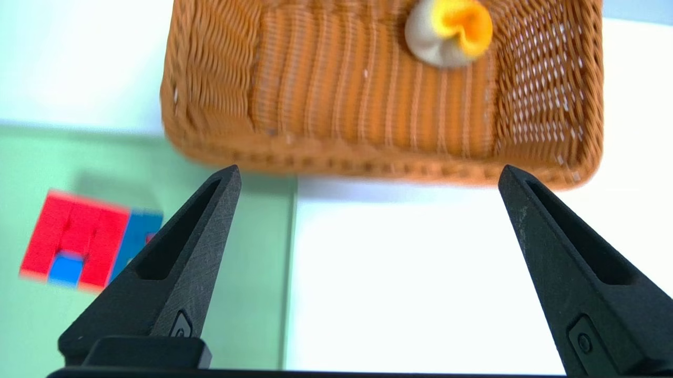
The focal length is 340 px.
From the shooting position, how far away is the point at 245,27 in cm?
28.4

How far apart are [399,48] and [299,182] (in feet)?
0.504

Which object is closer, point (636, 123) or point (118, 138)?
point (118, 138)

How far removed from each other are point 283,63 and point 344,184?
0.391 feet

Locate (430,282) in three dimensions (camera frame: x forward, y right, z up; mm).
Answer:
(297, 79, -80)

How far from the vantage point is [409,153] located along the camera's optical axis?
11.56 inches

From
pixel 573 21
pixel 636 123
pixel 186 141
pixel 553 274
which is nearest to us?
pixel 553 274

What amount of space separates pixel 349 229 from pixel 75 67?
280 mm

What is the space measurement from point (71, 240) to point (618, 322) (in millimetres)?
278

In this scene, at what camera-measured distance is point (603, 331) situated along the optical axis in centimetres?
6.8

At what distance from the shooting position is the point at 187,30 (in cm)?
21.7

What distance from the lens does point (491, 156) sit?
0.988 feet

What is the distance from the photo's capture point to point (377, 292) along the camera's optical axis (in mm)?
292

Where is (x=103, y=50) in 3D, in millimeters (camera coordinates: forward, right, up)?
(302, -210, 126)

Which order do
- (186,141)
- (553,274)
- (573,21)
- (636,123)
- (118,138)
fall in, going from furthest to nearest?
1. (636,123)
2. (118,138)
3. (573,21)
4. (186,141)
5. (553,274)

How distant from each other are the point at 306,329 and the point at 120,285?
0.767 feet

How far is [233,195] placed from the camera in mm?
113

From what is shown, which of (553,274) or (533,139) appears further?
(533,139)

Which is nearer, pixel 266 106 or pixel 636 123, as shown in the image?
pixel 266 106

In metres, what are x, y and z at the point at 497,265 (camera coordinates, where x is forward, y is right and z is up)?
(0.305, 0.141, -0.067)

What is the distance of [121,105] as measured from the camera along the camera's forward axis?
29.4cm

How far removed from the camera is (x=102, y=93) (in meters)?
0.295

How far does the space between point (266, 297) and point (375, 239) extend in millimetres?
104
